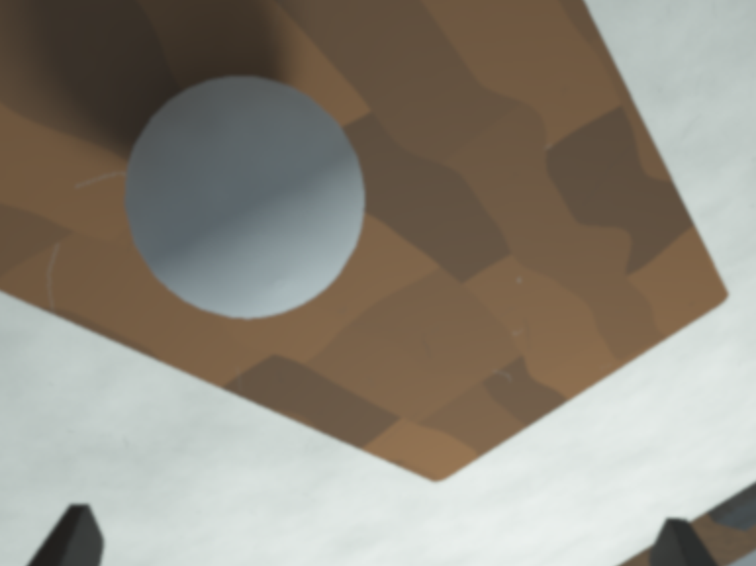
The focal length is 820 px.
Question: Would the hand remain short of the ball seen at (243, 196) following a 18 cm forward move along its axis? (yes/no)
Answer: no

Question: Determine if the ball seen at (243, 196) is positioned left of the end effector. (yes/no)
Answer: yes

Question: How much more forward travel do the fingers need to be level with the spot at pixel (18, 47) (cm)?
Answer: 13.7

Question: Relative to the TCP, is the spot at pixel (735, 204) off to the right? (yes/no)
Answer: yes

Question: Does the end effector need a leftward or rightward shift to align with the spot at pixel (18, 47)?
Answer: left

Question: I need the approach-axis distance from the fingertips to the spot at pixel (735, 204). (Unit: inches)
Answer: 10.1

